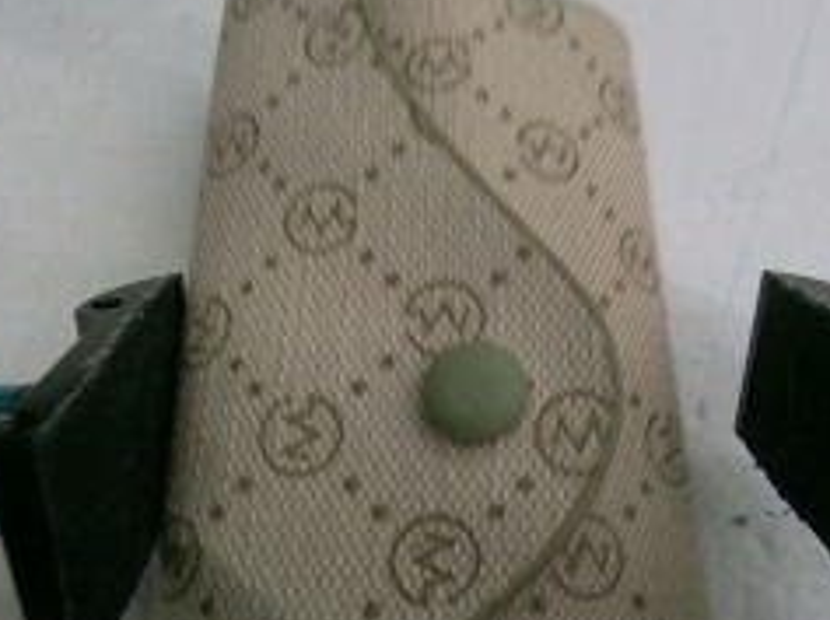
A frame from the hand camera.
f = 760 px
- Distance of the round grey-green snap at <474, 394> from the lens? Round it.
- Around 8 centimeters.
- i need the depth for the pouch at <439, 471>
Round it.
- Looks like 8 centimeters.
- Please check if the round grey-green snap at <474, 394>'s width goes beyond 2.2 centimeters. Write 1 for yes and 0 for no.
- 0
